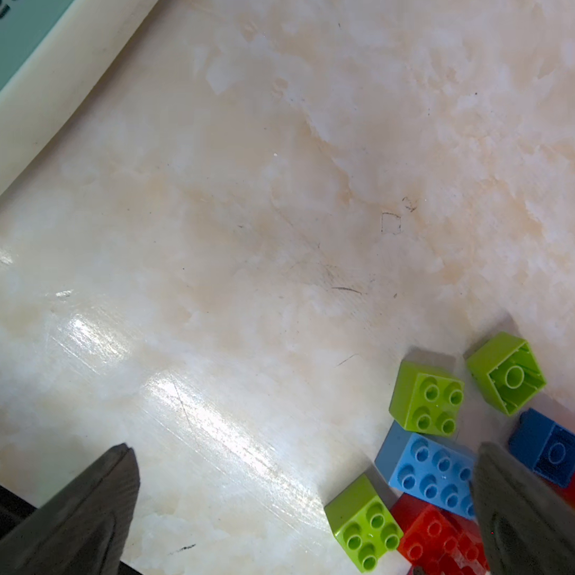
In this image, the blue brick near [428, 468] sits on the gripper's right.
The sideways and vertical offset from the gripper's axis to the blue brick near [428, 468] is 7.4 cm to the right and 10.0 cm down.
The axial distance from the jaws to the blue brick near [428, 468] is 7.1 cm.
